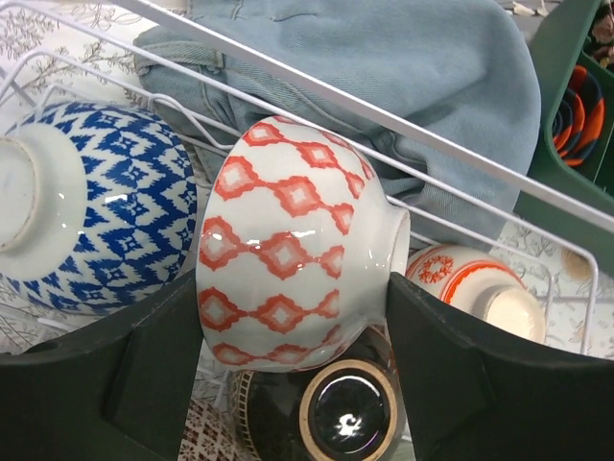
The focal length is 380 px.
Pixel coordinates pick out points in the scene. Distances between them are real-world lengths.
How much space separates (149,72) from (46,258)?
125 mm

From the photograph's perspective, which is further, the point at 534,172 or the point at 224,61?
the point at 534,172

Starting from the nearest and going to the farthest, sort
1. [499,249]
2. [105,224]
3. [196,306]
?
[196,306]
[105,224]
[499,249]

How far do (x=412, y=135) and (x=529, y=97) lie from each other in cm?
10.0

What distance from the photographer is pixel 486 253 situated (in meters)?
0.278

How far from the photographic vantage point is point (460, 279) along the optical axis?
24.0 cm

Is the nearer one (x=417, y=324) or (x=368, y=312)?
(x=417, y=324)

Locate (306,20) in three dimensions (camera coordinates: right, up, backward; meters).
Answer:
(0.005, 0.148, -0.259)

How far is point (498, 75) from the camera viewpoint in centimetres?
24.6

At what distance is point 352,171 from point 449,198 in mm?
121

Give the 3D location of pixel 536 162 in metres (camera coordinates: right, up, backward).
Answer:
(0.165, 0.049, -0.259)

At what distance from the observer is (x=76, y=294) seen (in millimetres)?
163

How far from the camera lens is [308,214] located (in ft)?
0.404

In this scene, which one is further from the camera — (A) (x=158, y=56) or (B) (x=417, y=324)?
(A) (x=158, y=56)

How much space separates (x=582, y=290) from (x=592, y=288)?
0.393 feet

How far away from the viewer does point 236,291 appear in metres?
0.124

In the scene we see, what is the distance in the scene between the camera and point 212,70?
0.219 metres

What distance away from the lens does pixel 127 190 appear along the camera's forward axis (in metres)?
0.158

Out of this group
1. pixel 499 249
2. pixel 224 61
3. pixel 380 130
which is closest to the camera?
pixel 224 61

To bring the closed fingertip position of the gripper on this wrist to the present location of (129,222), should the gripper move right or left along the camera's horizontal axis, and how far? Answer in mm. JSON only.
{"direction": "left", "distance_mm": 70}

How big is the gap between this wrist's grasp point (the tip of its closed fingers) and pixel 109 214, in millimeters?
82

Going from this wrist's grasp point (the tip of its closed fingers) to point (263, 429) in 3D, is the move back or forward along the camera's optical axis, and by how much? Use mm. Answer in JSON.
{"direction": "forward", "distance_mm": 44}

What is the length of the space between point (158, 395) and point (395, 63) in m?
0.233

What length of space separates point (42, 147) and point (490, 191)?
0.243 m

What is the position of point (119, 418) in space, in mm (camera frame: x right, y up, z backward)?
(-36, -37, -75)

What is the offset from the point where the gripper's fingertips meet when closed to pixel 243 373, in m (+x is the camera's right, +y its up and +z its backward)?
(-0.030, -0.059, -0.058)

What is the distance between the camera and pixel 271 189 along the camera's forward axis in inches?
4.92
